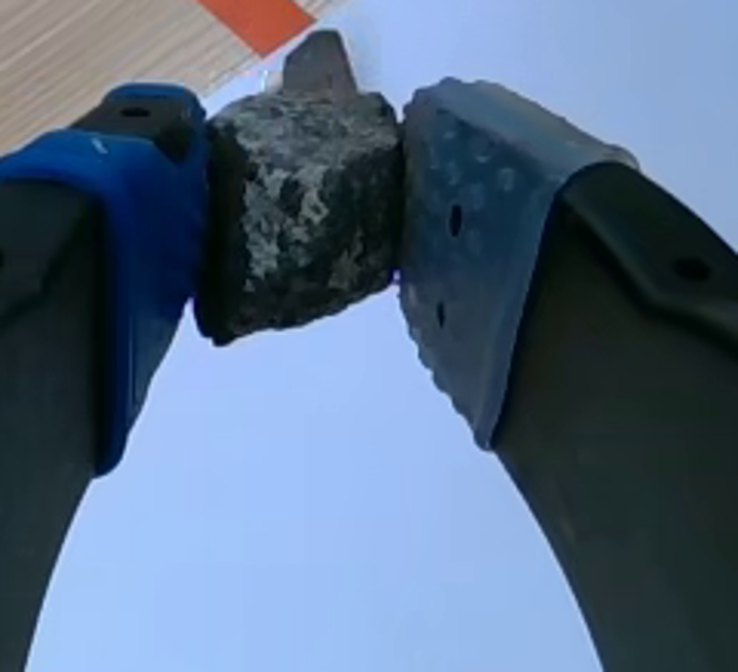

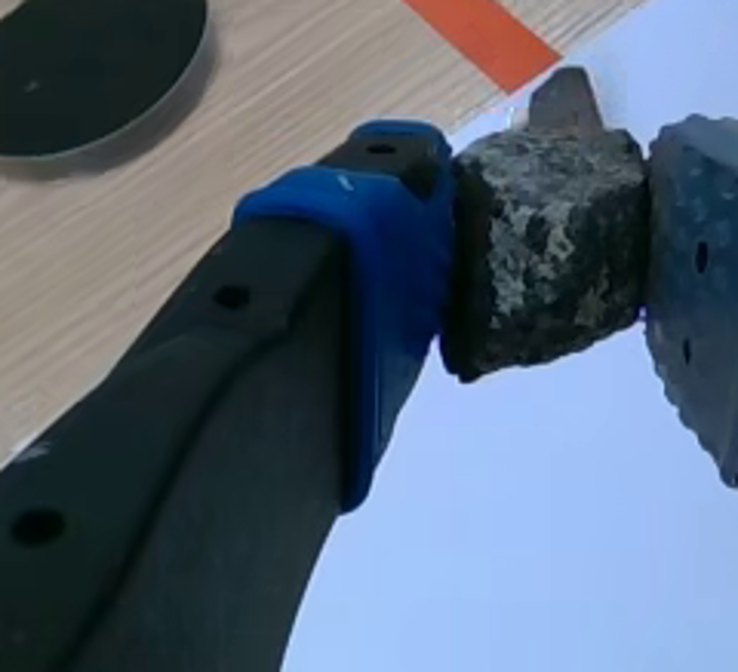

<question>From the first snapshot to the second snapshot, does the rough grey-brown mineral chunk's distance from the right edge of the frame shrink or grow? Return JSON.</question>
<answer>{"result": "shrink"}</answer>
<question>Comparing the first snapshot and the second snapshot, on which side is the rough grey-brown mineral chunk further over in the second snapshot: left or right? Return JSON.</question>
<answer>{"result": "right"}</answer>
